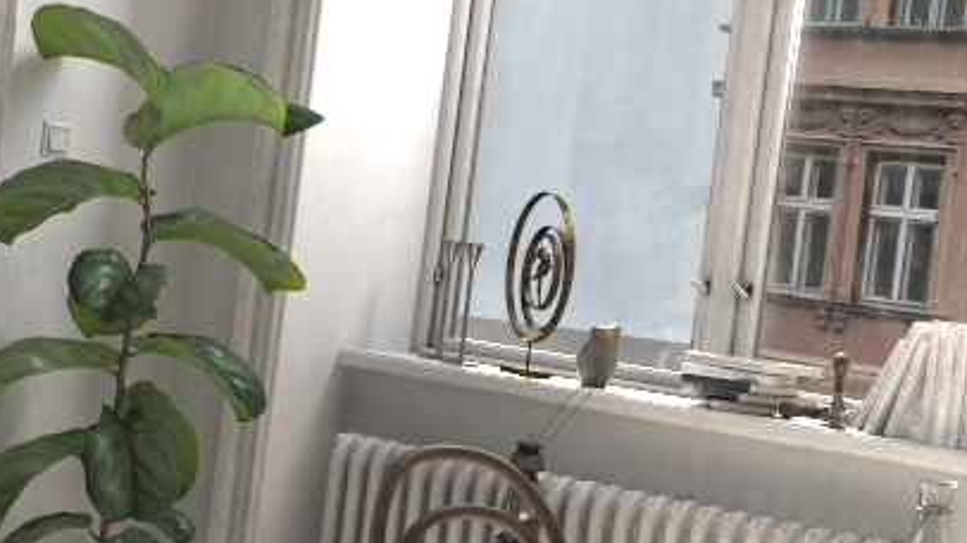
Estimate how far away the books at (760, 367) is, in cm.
449.9
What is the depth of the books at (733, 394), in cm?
451.0
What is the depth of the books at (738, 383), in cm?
450.8
